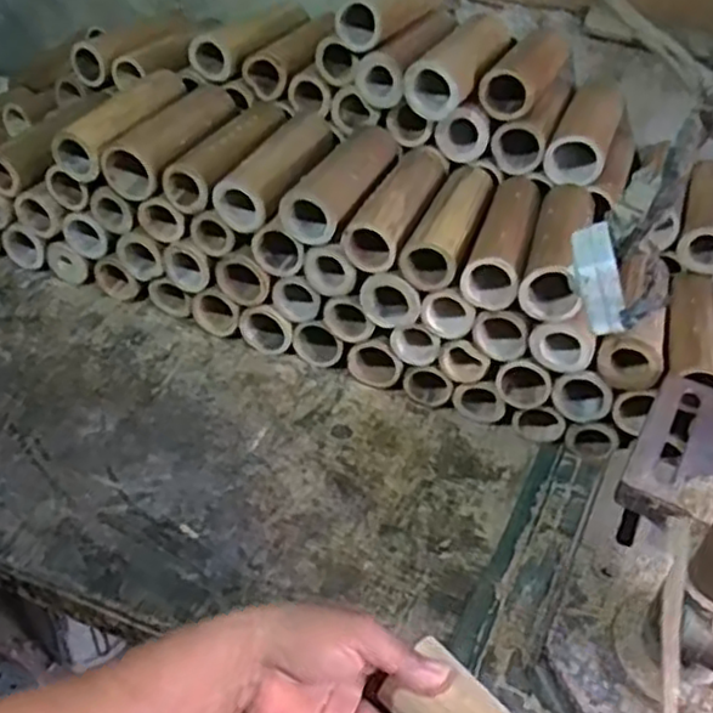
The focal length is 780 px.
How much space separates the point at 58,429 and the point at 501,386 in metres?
0.42

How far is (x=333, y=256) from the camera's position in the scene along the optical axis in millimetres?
736

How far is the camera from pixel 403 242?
714 millimetres

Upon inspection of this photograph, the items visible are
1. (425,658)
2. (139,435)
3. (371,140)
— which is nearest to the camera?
(425,658)

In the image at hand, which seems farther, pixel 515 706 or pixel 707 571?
pixel 515 706

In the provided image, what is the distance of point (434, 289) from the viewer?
0.72 m

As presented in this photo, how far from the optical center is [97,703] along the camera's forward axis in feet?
1.31

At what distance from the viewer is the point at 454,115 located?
796 mm

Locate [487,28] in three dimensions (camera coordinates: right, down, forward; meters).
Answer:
(0.143, -0.357, 0.857)

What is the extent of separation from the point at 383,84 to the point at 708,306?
0.39 meters

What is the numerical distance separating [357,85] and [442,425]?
0.36 metres

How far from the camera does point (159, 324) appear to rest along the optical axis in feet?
2.78

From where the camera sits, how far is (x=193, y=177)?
754 millimetres

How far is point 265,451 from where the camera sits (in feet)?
2.39

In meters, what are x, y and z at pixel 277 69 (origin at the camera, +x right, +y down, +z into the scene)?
(-0.084, -0.306, 0.838)

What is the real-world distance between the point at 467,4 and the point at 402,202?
0.35 metres

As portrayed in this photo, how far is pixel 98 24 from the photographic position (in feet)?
3.54

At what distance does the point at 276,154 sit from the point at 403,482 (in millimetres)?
350

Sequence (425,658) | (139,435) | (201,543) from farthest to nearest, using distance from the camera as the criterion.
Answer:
1. (139,435)
2. (201,543)
3. (425,658)

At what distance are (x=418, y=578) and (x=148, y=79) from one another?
0.61 meters

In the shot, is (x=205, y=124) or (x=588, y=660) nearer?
(x=588, y=660)

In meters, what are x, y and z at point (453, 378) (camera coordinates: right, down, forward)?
(0.095, 0.021, 0.770)

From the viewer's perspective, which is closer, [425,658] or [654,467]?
[425,658]
